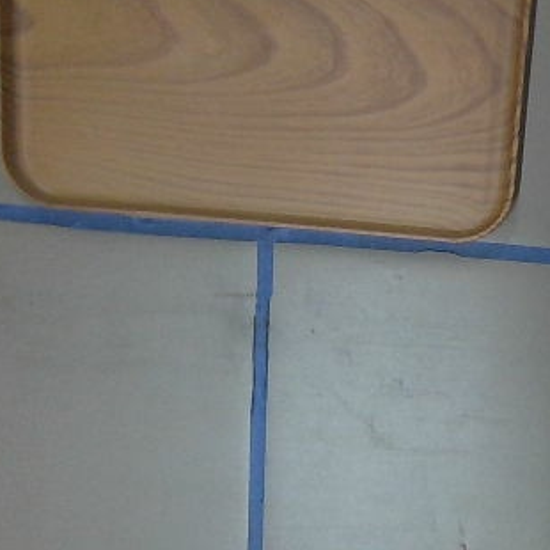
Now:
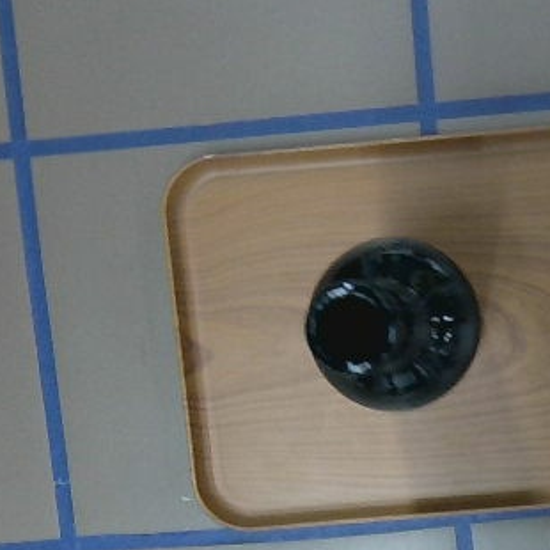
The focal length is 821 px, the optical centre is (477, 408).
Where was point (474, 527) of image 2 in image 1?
[277, 247]
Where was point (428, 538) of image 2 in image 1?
[231, 250]
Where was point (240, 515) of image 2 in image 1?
[44, 191]
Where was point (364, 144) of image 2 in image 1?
out of view
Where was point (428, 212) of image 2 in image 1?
out of view
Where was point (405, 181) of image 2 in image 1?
out of view
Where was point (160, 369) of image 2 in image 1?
out of view
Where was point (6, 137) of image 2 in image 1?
out of view
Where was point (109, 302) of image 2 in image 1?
out of view
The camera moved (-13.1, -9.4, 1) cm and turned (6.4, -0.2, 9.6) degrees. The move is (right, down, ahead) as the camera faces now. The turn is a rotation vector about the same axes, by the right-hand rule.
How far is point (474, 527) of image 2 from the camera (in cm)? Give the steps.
Match in image 1: (277, 247)
Lens distortion: small
With the camera's turn undone = (277, 247) rotated by (-6.4, 0.2, -9.6) degrees = (267, 375)
Parallax in x = 267 - 474 = -207 px
Pixels from centre = 267 - 477 = -210 px
Depth = (focal length · move right - pixels from centre · move ahead) / parallax = (821 · (-13.1) - (-210) · 1) / (-207) = (-10755.1 - (-210)) / (-207) = -10545.1 / (-207) = 50.9 cm
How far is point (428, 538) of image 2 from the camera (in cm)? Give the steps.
Match in image 1: (231, 250)
Lens distortion: small
With the camera's turn undone = (231, 250) rotated by (-6.4, 0.2, -9.6) degrees = (222, 385)
Parallax in x = 222 - 428 = -206 px
Pixels from centre = 222 - 477 = -255 px
Depth = (focal length · move right - pixels from centre · move ahead) / parallax = (821 · (-13.1) - (-255) · 1) / (-206) = (-10755.1 - (-255)) / (-206) = -10500.1 / (-206) = 51.0 cm
